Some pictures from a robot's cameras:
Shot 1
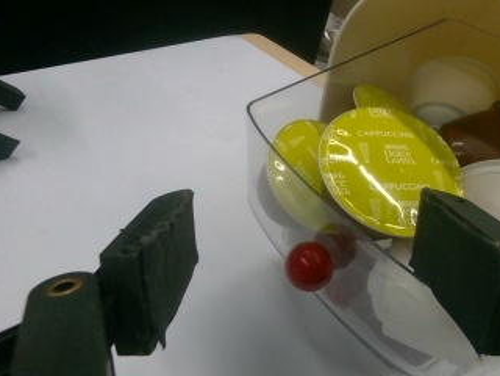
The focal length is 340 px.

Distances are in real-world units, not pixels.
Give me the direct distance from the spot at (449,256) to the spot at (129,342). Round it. Around 0.07 metres.
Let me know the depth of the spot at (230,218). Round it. Around 0.30 metres.
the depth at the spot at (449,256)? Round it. Around 0.08 metres.
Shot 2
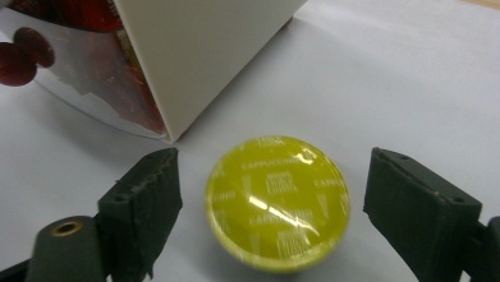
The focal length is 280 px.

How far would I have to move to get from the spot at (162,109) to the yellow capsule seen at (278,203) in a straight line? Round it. Around 0.06 metres.
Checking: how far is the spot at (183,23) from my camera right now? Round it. Around 0.10 metres.
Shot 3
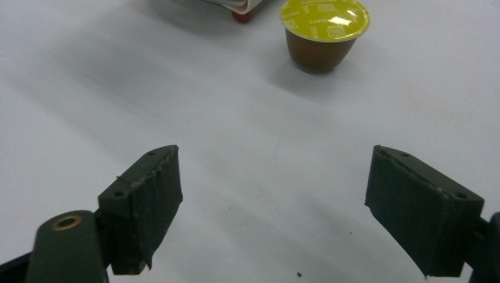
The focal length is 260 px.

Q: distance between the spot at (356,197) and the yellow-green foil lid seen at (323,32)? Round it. Around 0.09 metres.
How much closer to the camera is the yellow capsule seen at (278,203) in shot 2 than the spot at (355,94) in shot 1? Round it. 0.07 metres.
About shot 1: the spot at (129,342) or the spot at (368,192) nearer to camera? The spot at (129,342).
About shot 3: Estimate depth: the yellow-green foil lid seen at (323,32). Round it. Around 0.14 metres.
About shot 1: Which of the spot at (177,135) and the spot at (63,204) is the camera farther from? The spot at (177,135).
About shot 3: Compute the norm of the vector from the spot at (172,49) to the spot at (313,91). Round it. Around 0.11 metres.
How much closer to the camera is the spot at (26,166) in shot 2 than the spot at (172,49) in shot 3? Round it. 0.04 metres.
